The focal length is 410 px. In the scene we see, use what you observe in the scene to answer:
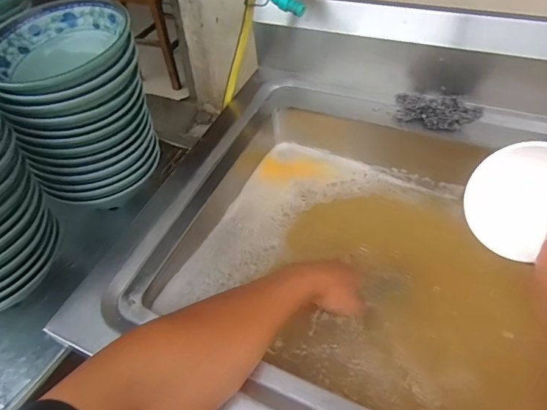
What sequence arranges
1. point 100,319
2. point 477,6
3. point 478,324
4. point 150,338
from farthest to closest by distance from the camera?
point 477,6, point 478,324, point 100,319, point 150,338

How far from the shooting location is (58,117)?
0.43m

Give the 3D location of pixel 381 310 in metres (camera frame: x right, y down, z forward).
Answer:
(0.137, 0.133, 0.526)

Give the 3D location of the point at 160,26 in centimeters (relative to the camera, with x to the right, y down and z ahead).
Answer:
(-42.7, -67.8, 155.0)

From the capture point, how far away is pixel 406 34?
776mm

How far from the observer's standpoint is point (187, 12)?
1422 millimetres

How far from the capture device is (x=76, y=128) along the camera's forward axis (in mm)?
455

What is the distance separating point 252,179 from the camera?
2.190 ft

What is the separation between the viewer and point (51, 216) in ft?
1.56

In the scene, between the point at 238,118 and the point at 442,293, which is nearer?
the point at 442,293

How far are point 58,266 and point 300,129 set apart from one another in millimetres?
424

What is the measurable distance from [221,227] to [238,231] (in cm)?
2.6

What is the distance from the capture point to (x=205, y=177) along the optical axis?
0.58 meters

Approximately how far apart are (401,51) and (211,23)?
86.0cm

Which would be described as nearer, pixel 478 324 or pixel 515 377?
pixel 515 377

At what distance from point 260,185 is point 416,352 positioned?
12.99 inches

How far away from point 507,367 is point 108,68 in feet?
1.80

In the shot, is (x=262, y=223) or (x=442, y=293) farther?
(x=262, y=223)

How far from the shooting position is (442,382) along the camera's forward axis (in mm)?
466

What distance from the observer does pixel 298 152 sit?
0.72 metres

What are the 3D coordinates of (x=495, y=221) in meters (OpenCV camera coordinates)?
(0.214, 0.016, 0.405)

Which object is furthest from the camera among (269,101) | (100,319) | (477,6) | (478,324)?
(477,6)

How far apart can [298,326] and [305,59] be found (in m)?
0.57
